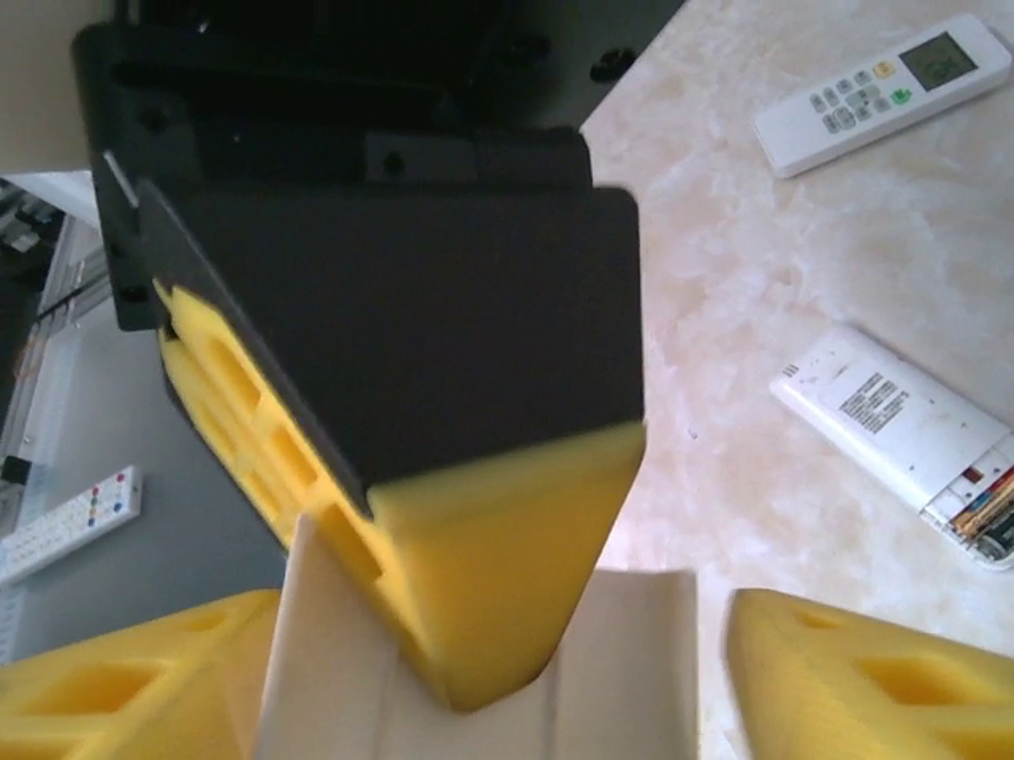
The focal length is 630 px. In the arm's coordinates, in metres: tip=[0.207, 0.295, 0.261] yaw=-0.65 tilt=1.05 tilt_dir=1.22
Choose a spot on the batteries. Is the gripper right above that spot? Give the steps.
Batteries: at (986, 513)
Going straight down, the gripper lands at: (511, 621)
Error right in the picture ~ 0.109 m
Error up in the picture ~ 0.069 m
Picture right, in the arm's axes = (cos(yaw), sin(yaw)) = (cos(-0.65), sin(-0.65)) = (0.796, -0.605)
Picture up, in the arm's axes = (-sin(yaw), cos(yaw)) = (0.605, 0.796)
Move = error right * picture right + error up * picture up = 0.109 * (0.796, -0.605) + 0.069 * (0.605, 0.796) = (0.129, -0.011) m
Target = tip + move = (0.207, 0.295) + (0.129, -0.011) = (0.336, 0.284) m
Distance to move = sqrt(0.129**2 + (-0.011)**2) = 0.129 m
Lined up (within 0.02 m)? 0.129 >= 0.02, so no
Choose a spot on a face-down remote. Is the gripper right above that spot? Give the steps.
Face-down remote: at (888, 429)
Going straight down, the gripper lands at: (511, 621)
Error right in the picture ~ 0.083 m
Error up in the picture ~ 0.112 m
Picture right, in the arm's axes = (cos(yaw), sin(yaw)) = (cos(-0.65), sin(-0.65)) = (0.796, -0.605)
Picture up, in the arm's axes = (-sin(yaw), cos(yaw)) = (0.605, 0.796)
Move = error right * picture right + error up * picture up = 0.083 * (0.796, -0.605) + 0.112 * (0.605, 0.796) = (0.134, 0.039) m
Target = tip + move = (0.207, 0.295) + (0.134, 0.039) = (0.341, 0.334) m
Distance to move = sqrt(0.134**2 + 0.039**2) = 0.140 m
Lined up (within 0.02 m)? 0.140 >= 0.02, so no
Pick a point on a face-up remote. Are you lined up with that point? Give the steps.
Face-up remote: at (886, 87)
Going straight down, the gripper lands at: (511, 621)
Error right in the picture ~ 0.143 m
Error up in the picture ~ 0.324 m
Picture right, in the arm's axes = (cos(yaw), sin(yaw)) = (cos(-0.65), sin(-0.65)) = (0.796, -0.605)
Picture up, in the arm's axes = (-sin(yaw), cos(yaw)) = (0.605, 0.796)
Move = error right * picture right + error up * picture up = 0.143 * (0.796, -0.605) + 0.324 * (0.605, 0.796) = (0.310, 0.171) m
Target = tip + move = (0.207, 0.295) + (0.310, 0.171) = (0.517, 0.466) m
Distance to move = sqrt(0.310**2 + 0.171**2) = 0.354 m
Lined up (within 0.02 m)? 0.354 >= 0.02, so no
